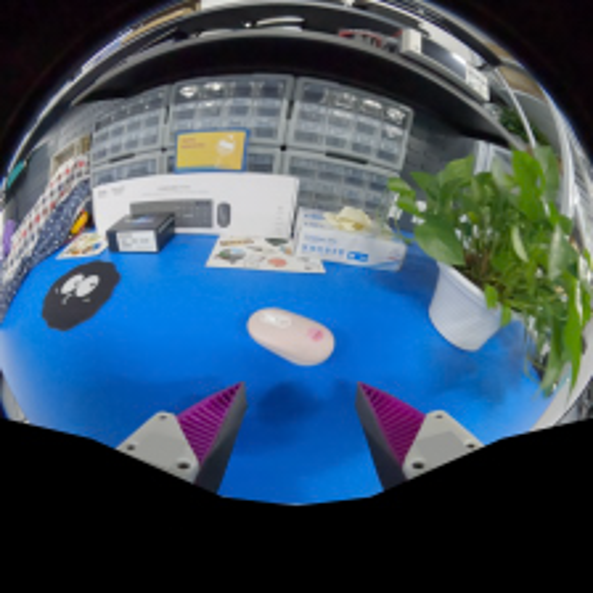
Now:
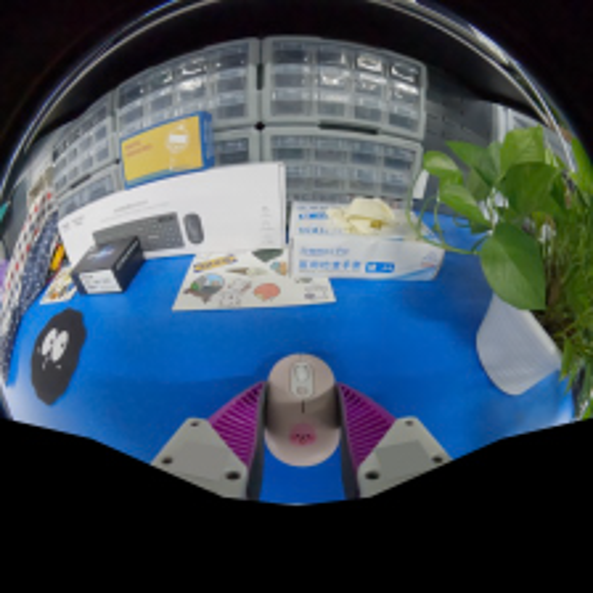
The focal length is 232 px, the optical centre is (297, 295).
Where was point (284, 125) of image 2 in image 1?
[301, 150]
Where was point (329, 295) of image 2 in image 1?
[321, 269]
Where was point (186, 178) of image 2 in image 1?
[227, 176]
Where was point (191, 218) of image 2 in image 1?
[223, 206]
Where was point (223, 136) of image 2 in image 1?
[256, 150]
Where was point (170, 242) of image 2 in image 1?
[201, 222]
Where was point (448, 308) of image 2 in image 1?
[407, 289]
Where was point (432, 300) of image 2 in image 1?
[395, 283]
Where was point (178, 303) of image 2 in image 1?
[210, 262]
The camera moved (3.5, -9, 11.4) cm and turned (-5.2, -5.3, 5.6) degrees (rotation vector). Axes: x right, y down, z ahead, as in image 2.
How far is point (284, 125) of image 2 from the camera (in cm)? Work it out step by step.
In image 1: (301, 150)
Lens distortion: too large to triangulate
Estimated depth ≈ 29.3 cm
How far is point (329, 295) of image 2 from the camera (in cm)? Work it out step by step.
In image 1: (321, 269)
Lens distortion: small
Without the rotation = (321, 269) rotated by (5.2, 5.3, -5.6) degrees = (340, 244)
Disparity in y = 244 - 295 = -51 px
Pixels from centre = 244 - 295 = -51 px
Depth = (focal length · move down - pixels from centre · move ahead) / disparity = (232 · (-9) - (-51) · 11.4) / (-51) = (-2088 - (-581.4)) / (-51) = -1506.6 / (-51) = 29.5 cm
